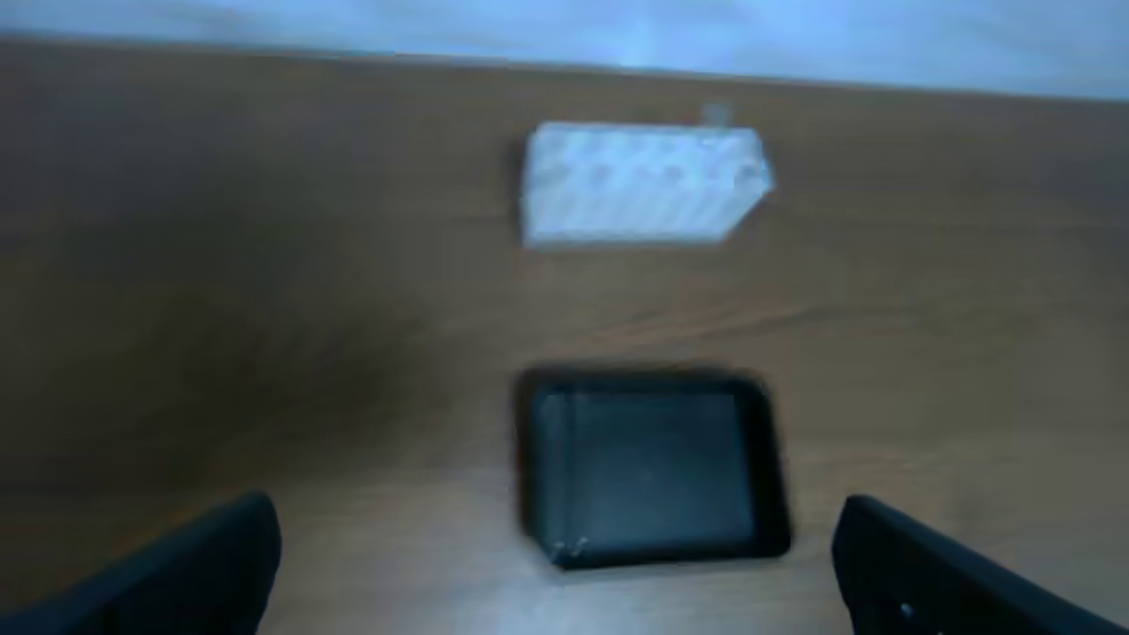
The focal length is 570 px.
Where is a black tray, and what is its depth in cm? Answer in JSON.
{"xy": [648, 457], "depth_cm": 43.8}
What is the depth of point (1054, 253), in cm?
58.6
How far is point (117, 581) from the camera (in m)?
0.068
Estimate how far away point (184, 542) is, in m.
0.077
